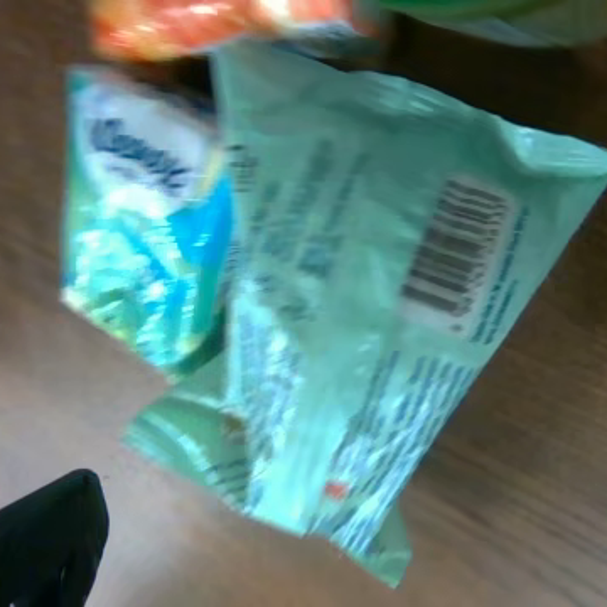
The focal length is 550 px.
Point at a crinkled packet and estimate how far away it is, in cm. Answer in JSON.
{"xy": [415, 203], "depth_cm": 9.7}
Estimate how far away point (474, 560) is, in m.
0.160
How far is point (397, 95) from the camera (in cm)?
10.6
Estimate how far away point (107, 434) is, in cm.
23.5
